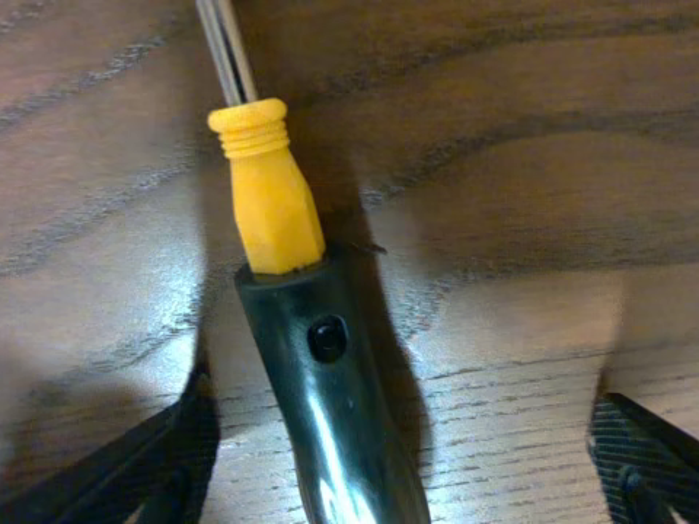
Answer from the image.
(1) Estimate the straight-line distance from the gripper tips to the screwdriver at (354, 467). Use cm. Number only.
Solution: 1.8
